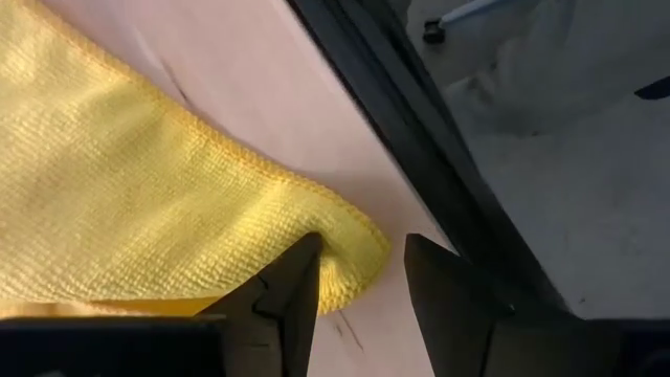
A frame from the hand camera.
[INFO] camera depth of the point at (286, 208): 4.4 in
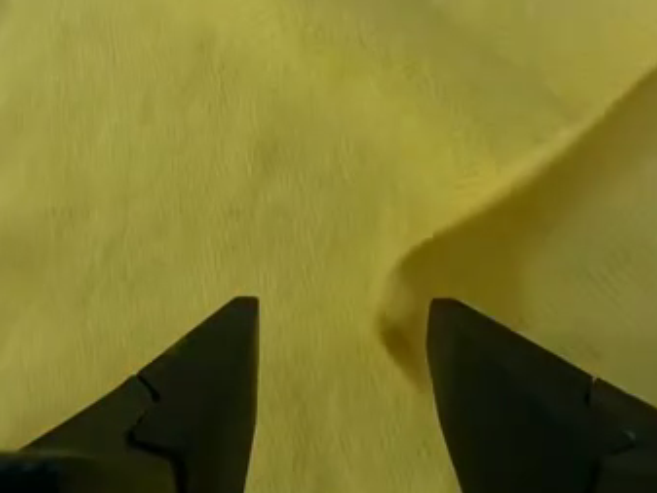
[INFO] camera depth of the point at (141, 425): 2.4 in
